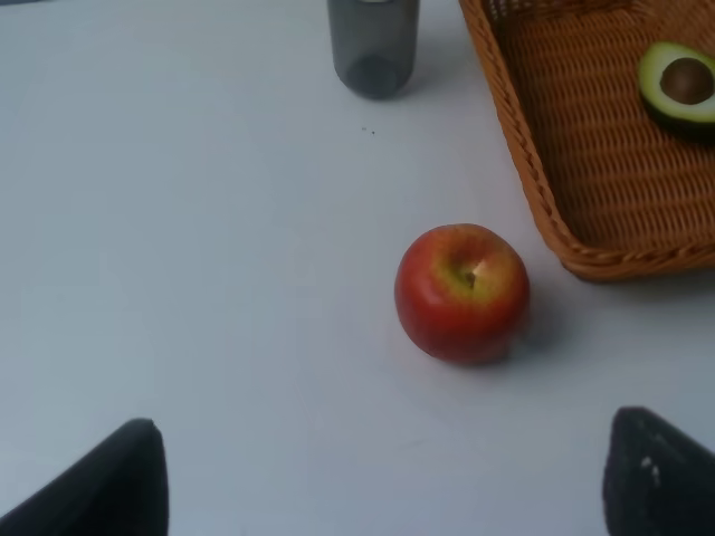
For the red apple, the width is 77 mm.
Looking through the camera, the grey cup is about 484 mm away.
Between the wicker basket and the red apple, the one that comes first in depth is the red apple.
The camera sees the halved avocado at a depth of 466 mm.
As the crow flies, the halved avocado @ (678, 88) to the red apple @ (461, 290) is 225 mm.
